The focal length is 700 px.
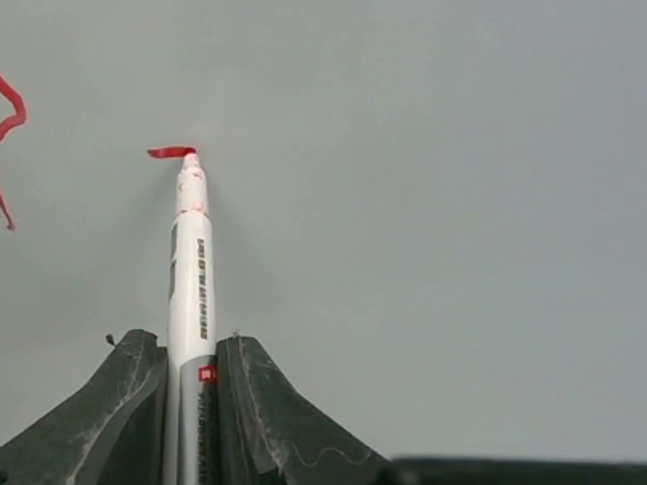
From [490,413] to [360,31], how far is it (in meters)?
0.142

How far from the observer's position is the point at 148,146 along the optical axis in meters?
0.190

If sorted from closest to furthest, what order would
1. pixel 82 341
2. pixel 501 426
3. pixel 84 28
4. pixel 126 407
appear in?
pixel 126 407, pixel 84 28, pixel 82 341, pixel 501 426

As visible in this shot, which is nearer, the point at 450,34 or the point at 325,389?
the point at 450,34

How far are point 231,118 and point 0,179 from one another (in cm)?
7.1

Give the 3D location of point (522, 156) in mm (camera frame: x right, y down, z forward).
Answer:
(52, -23, 198)

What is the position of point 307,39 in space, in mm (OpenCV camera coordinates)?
(-5, -50, 177)

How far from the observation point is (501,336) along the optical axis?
0.232 meters

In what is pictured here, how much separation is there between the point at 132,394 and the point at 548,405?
7.26 inches

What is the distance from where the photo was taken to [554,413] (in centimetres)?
25.2

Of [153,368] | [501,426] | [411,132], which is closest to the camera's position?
[153,368]

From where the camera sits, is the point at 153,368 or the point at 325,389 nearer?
the point at 153,368

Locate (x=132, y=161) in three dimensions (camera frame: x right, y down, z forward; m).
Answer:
(-0.054, -0.023, 0.193)

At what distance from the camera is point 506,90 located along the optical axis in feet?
0.616

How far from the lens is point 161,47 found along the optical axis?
17.5cm

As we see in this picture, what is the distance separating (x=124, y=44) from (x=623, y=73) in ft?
0.409

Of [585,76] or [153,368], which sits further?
[585,76]

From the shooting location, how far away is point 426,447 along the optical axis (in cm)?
26.0

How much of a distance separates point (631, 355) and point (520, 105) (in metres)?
0.098

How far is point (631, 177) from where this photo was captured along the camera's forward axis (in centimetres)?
20.4

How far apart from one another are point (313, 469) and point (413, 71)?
5.08 inches

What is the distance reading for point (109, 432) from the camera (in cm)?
8.3

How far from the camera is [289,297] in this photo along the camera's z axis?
0.222 meters
